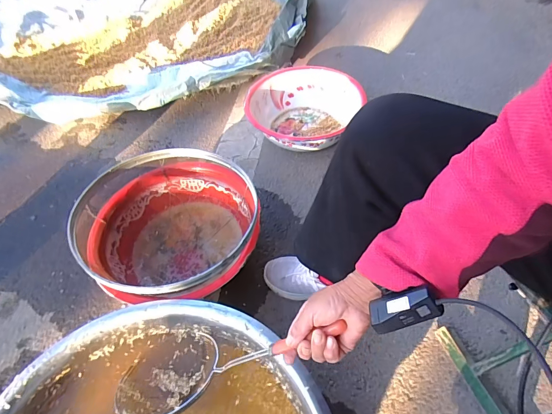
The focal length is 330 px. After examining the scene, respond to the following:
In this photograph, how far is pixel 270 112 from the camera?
1.109m

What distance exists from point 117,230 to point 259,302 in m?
0.384

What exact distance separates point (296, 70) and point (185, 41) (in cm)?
61.4

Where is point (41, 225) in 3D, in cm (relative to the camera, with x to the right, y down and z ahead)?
(-64.4, 5.0, 91.1)

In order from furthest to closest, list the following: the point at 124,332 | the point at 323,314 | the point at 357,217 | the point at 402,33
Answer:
the point at 402,33, the point at 124,332, the point at 357,217, the point at 323,314

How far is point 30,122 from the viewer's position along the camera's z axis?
1.197 m

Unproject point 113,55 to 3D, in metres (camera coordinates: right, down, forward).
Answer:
(-0.664, -0.620, 1.362)

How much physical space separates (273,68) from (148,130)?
479 mm

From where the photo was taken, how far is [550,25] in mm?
1319

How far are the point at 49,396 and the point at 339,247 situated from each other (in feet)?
1.786

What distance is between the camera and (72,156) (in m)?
1.067

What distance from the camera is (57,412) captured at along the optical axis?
540mm

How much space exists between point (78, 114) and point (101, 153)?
8.28 inches

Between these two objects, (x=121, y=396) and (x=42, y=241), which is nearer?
(x=121, y=396)

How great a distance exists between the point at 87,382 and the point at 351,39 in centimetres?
142.9

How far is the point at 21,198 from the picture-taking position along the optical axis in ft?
3.188

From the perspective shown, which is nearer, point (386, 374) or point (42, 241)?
point (386, 374)

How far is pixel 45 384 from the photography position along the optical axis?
550 mm

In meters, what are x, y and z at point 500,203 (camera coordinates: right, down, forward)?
(0.190, -0.003, 0.282)

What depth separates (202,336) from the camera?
609mm

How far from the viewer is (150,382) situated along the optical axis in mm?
568

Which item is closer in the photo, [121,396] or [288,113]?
[121,396]

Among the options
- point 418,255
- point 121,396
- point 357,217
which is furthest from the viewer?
point 121,396
